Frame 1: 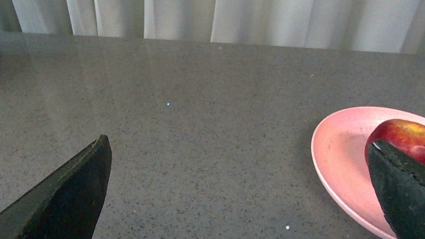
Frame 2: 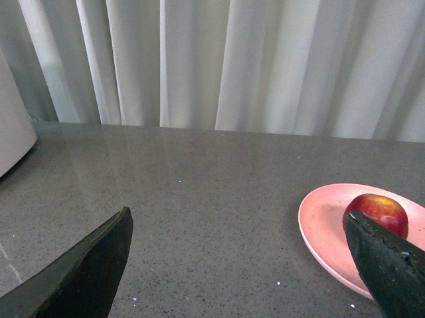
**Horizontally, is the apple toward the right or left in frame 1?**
Right

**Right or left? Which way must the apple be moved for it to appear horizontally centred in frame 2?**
Left

